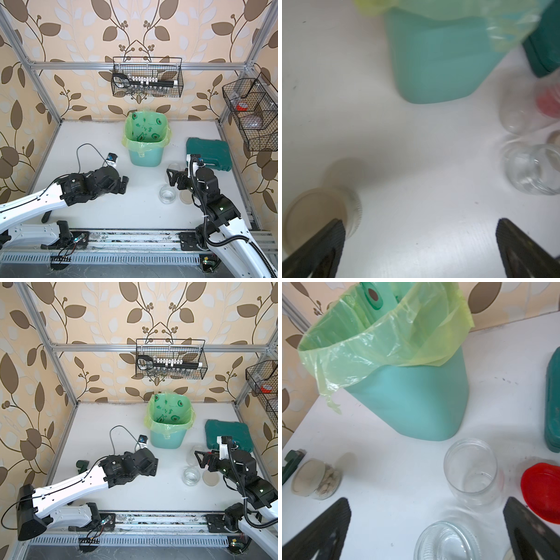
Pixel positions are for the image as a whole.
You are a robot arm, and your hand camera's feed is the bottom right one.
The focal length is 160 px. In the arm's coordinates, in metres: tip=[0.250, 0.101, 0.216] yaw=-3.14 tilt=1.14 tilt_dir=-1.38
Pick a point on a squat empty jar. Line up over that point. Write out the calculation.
Squat empty jar: at (446, 542)
Spot straight below the gripper: (475, 530)
Gap right in the image ≈ -0.049 m
Gap up in the image ≈ -0.015 m
Image right, in the arm's axes = (cos(yaw), sin(yaw)) = (cos(-3.14), sin(-3.14)) = (-1.000, -0.002)
Image up, in the arm's axes = (-sin(yaw), cos(yaw)) = (0.002, -1.000)
Move = gap right * image right + gap up * image up = -0.049 * (-1.000, -0.002) + (-0.015) * (0.002, -1.000) = (0.049, 0.015) m
Goal = tip + move = (0.250, 0.101) + (0.049, 0.015) = (0.299, 0.116) m
Length of the move = sqrt(0.049^2 + 0.015^2) = 0.051 m
Lined up before moving (within 0.02 m)? 0.051 >= 0.02, so no
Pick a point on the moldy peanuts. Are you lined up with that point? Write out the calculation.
Moldy peanuts: at (328, 481)
Spot straight below the gripper: (475, 530)
Gap right in the image ≈ -0.336 m
Gap up in the image ≈ 0.096 m
Image right, in the arm's axes = (cos(yaw), sin(yaw)) = (cos(-3.14), sin(-3.14)) = (-1.000, -0.002)
Image up, in the arm's axes = (-sin(yaw), cos(yaw)) = (0.002, -1.000)
Move = gap right * image right + gap up * image up = -0.336 * (-1.000, -0.002) + 0.096 * (0.002, -1.000) = (0.336, -0.095) m
Goal = tip + move = (0.250, 0.101) + (0.336, -0.095) = (0.586, 0.006) m
Length of the move = sqrt(0.336^2 + (-0.095)^2) = 0.349 m
Lined up (within 0.02 m)? 0.349 >= 0.02, so no
